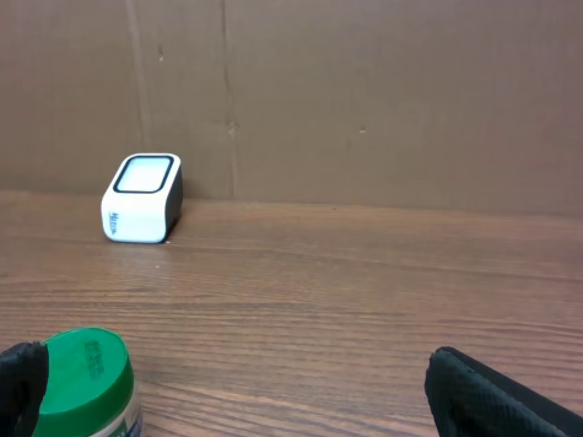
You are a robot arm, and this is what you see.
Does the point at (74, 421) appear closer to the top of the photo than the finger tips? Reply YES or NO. NO
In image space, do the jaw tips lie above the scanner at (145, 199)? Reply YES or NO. NO
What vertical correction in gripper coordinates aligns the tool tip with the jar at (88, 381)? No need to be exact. down 4in
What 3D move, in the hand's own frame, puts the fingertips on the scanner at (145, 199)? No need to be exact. left 5in, down 5in and forward 16in
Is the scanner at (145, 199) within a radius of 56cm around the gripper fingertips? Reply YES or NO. YES
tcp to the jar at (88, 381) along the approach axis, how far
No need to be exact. roughly 4in
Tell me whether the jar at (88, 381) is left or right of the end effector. left
